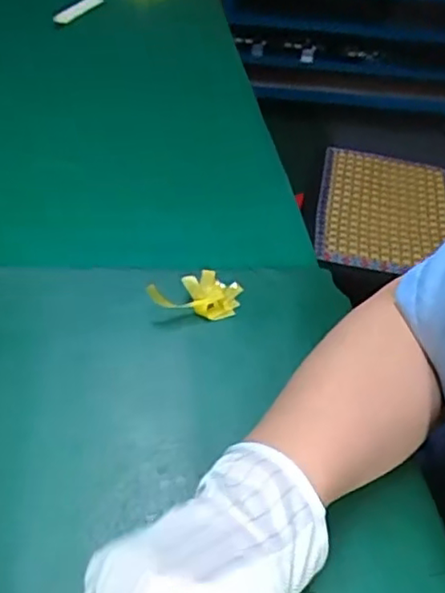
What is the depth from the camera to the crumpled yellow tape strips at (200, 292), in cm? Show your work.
Opposite edges: (147, 285), (236, 310)
True span across the view ≈ 7.1 cm
Apparent span = √((236 − 147)² + (310 − 285)²) = 92 px
Focal length ≈ 630 px
Distance from the camera = focal length × true span / apparent span = 630 × 7.1 / 92 = 48.6 cm
